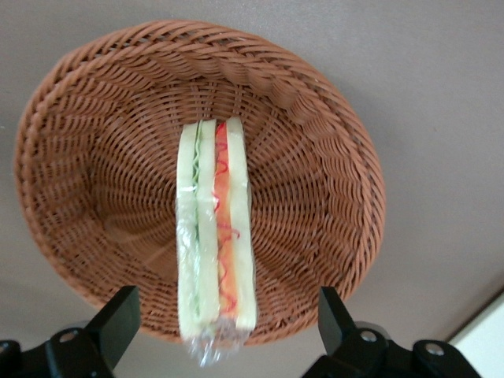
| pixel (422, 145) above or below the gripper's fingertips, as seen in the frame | Above |
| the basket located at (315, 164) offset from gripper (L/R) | Right: 7 cm |
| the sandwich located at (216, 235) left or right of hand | Left |
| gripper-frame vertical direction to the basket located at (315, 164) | Up |
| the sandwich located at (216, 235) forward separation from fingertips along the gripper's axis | 4 cm |
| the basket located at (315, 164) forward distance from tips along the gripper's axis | 11 cm |
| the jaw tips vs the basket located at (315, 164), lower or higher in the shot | Lower |
